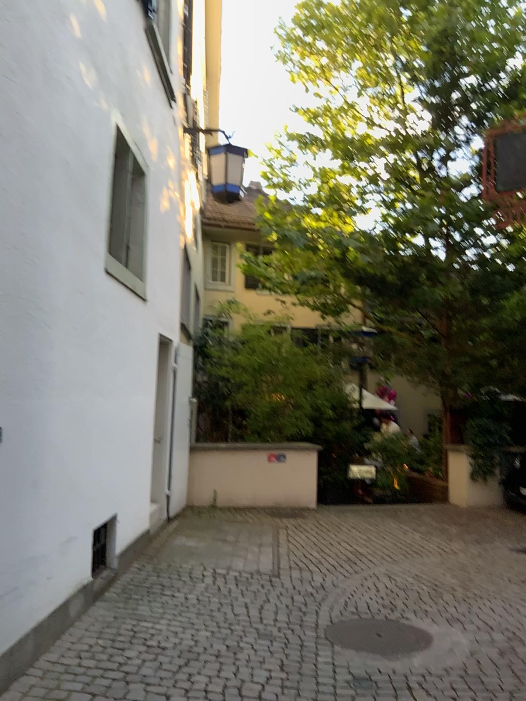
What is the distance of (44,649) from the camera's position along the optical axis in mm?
3207

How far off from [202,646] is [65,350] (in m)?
2.00

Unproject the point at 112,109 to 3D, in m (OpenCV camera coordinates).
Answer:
(-1.07, -1.67, 4.20)

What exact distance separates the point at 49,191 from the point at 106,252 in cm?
116

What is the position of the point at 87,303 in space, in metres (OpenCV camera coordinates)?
(-1.11, -0.25, 3.75)

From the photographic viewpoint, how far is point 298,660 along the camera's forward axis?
362 cm

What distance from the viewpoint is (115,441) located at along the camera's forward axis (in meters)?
4.45

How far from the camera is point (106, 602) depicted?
159 inches

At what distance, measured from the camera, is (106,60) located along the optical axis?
400 centimetres

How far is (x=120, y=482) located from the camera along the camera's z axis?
4590 mm

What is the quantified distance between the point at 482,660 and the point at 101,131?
13.8 ft

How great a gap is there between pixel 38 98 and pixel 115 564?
329 cm

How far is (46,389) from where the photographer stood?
3105mm

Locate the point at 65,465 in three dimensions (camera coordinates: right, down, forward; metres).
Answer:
(-1.14, 0.72, 3.42)

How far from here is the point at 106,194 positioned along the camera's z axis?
414cm

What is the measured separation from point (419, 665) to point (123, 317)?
3186 mm

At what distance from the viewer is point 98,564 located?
13.4 feet
